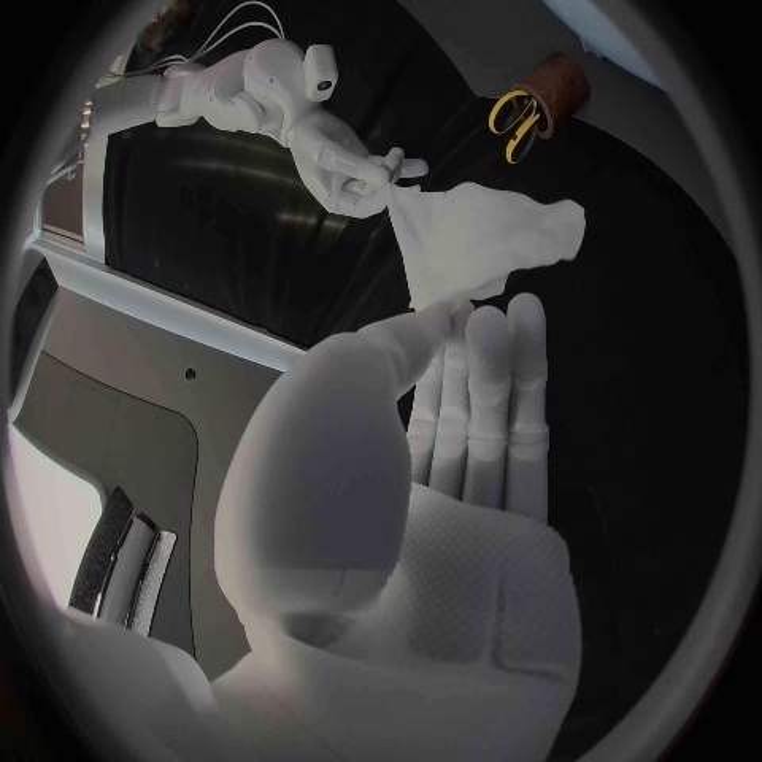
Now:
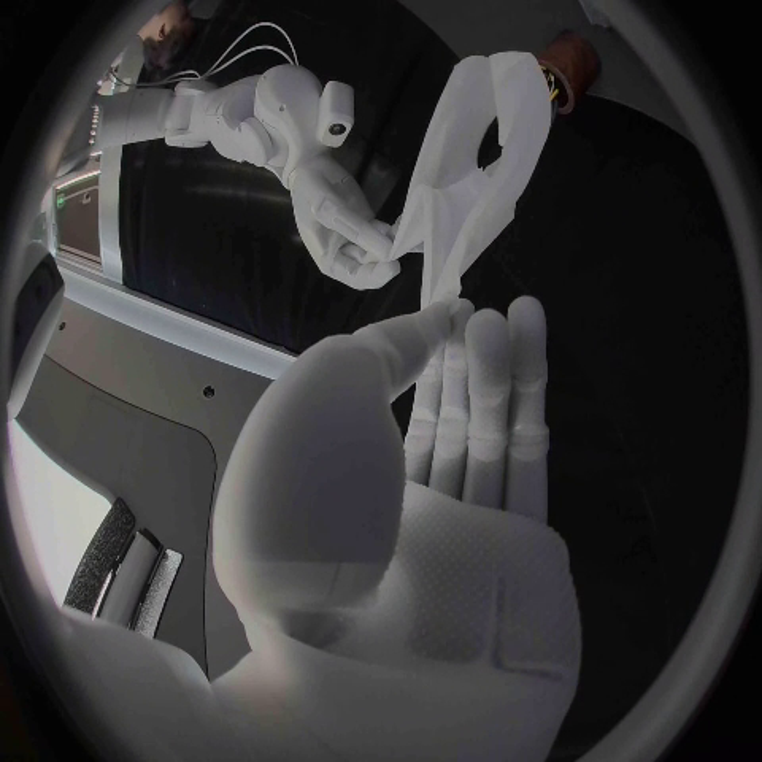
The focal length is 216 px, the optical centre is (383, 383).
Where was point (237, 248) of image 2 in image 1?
[221, 230]
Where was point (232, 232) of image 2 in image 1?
[216, 214]
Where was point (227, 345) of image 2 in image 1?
[209, 326]
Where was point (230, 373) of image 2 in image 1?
[212, 355]
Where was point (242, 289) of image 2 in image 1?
[224, 271]
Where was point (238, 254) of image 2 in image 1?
[222, 236]
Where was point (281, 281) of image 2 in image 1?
[264, 264]
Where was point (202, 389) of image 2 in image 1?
[184, 372]
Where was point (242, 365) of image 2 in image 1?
[223, 347]
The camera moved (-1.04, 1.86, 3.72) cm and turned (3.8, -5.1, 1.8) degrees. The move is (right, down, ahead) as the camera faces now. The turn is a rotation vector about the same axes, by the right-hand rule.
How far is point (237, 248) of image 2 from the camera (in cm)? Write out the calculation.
Same point in image 1: (221, 230)
Lens distortion: too large to triangulate
Estimated depth ≈ 98.0 cm
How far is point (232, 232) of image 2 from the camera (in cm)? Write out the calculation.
Same point in image 1: (216, 214)
Lens distortion: too large to triangulate
Estimated depth ≈ 91.2 cm
